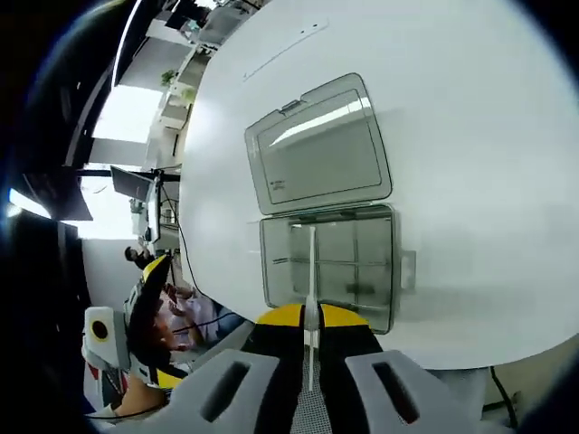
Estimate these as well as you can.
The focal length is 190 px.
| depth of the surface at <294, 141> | 20 cm |
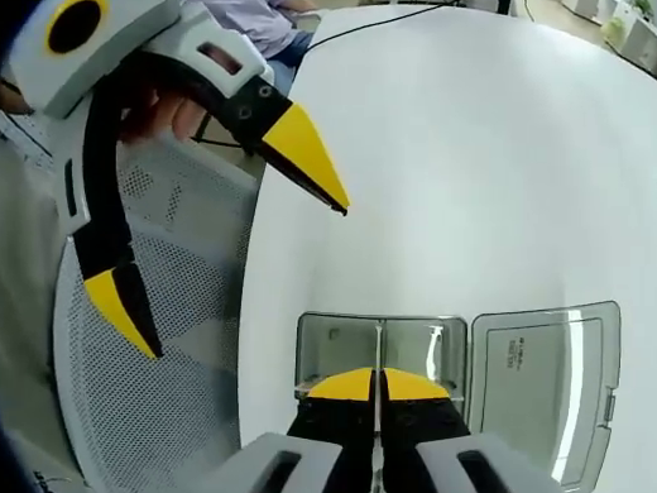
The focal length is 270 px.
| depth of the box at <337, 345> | 21 cm |
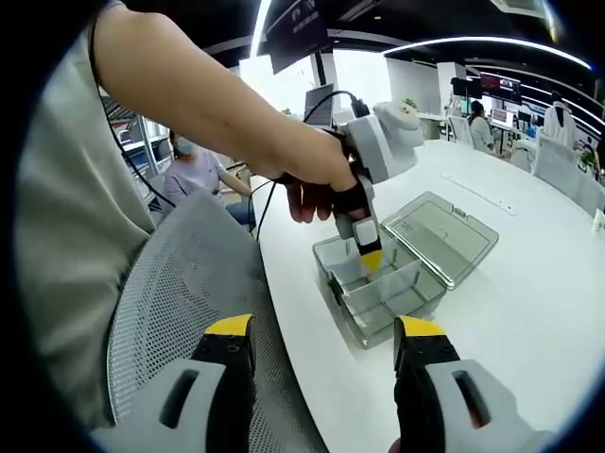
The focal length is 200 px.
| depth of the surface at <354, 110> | 18 cm |
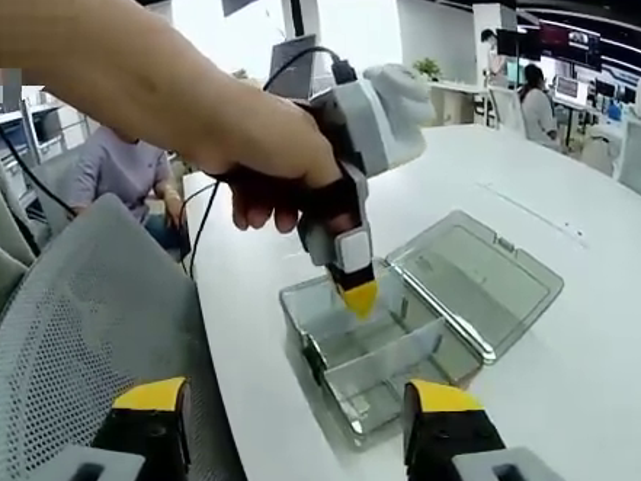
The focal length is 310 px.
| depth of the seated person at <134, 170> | 97 cm |
